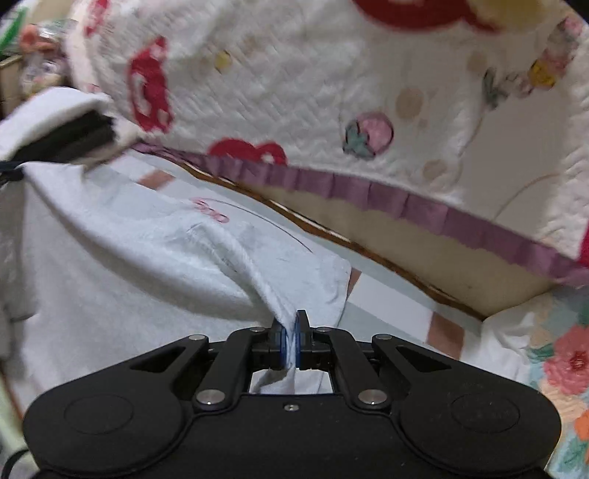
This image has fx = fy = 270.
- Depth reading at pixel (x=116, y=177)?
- It's 50.5cm away.
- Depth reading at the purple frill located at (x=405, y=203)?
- It's 36.6cm away.
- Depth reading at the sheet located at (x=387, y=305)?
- It's 39.3cm away.
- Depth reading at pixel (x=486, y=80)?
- It's 21.8cm away.
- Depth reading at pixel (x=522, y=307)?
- It's 33.5cm away.
